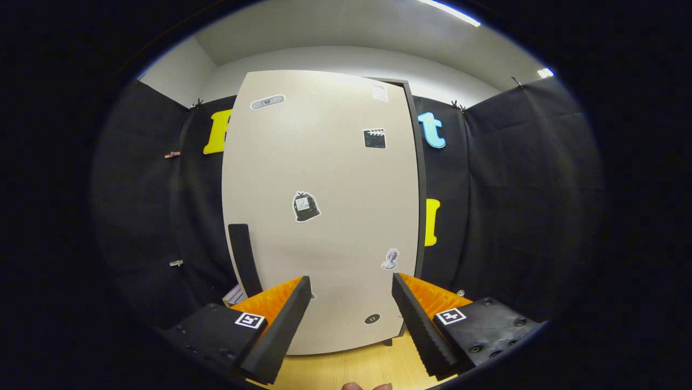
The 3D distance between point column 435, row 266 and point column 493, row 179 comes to 71.8 centimetres.
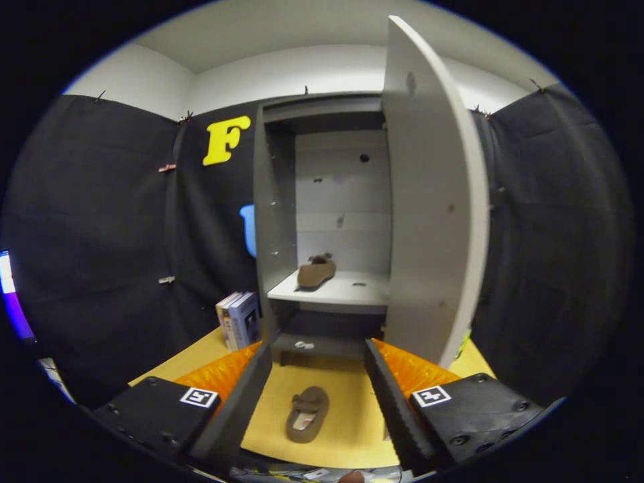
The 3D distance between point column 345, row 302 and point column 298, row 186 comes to 53.4 centimetres.
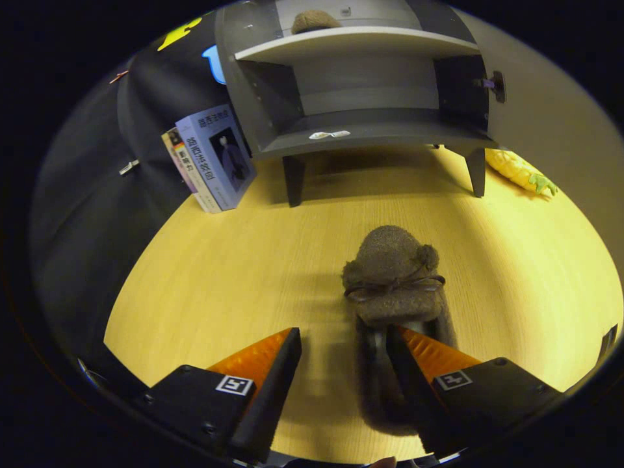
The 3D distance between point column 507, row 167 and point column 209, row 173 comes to 60.5 centimetres.
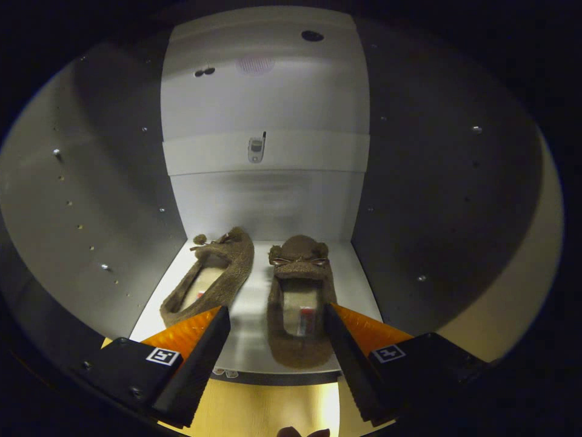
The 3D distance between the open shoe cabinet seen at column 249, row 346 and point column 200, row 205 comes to 29.3 centimetres.
